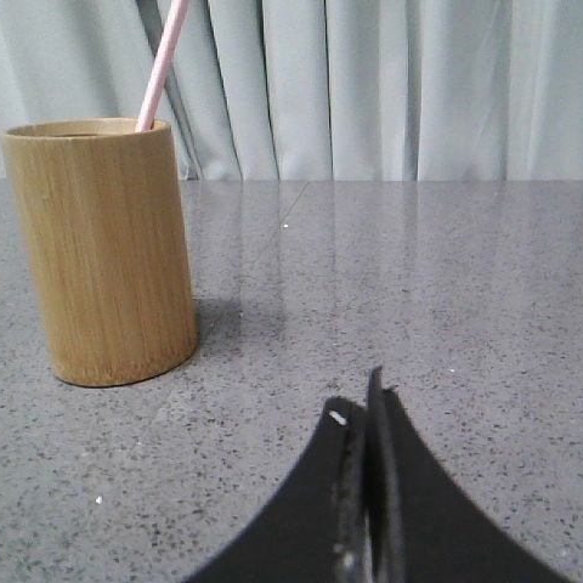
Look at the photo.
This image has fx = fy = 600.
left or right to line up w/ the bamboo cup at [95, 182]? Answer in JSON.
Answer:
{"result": "left"}
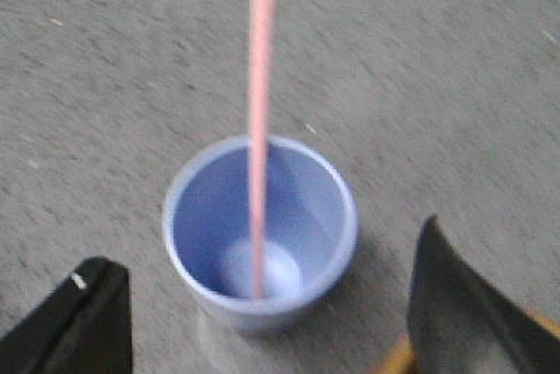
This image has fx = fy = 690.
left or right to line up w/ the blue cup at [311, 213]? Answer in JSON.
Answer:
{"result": "right"}
